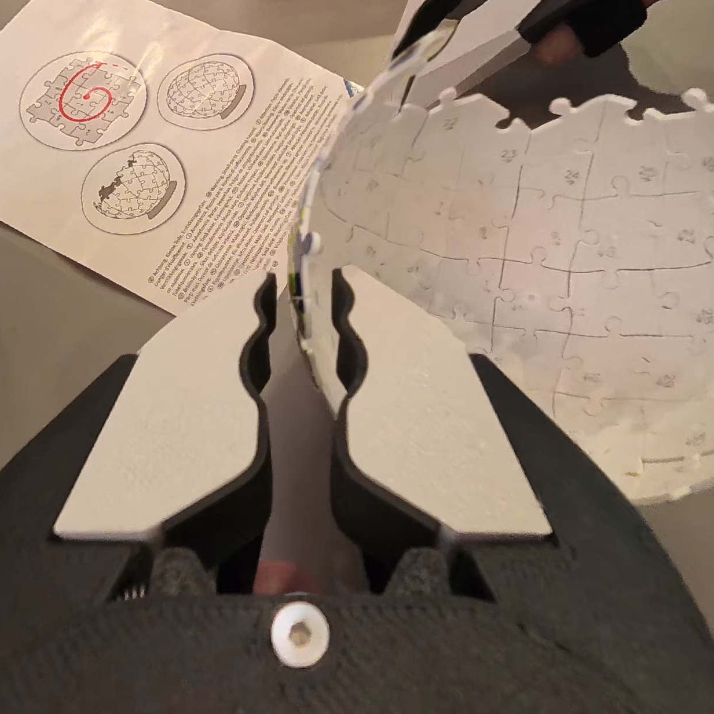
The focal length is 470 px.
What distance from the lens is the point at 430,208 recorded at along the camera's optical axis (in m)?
0.168

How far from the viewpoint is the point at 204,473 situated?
7.0 cm

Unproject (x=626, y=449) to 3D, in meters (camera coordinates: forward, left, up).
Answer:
(0.149, -0.077, -0.026)

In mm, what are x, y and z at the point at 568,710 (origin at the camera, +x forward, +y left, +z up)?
(50, -19, -33)

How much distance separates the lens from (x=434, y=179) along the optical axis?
16.3 centimetres

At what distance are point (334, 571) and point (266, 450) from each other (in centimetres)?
12.1

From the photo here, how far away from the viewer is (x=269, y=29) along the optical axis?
0.232m

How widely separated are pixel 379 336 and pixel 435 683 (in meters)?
0.061

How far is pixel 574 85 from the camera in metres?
0.241

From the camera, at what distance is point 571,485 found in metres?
0.075

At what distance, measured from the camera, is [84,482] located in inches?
2.62

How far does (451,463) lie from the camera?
0.076 metres

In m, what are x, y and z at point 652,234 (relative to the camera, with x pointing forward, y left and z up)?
(0.154, -0.091, 0.039)

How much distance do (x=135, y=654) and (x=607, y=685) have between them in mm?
47

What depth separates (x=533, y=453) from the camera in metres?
0.079

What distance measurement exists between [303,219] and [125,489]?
82 mm
